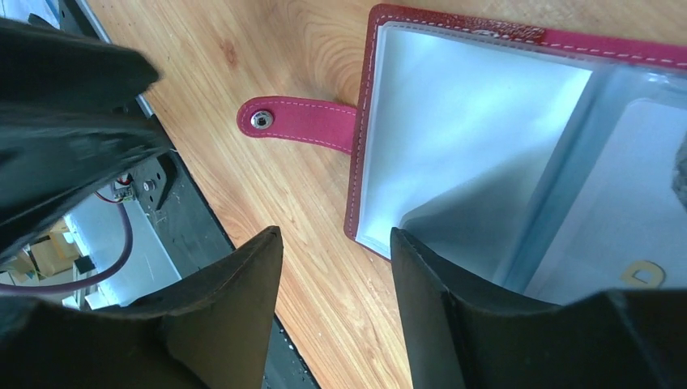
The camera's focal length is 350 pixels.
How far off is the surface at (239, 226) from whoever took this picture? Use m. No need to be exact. 0.25 m
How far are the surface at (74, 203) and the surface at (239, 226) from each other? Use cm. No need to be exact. 15 cm
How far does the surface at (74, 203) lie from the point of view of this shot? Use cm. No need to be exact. 10 cm
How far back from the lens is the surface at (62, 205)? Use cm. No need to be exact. 10 cm
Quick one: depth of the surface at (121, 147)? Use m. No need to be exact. 0.10 m
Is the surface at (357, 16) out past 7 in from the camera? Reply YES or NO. NO
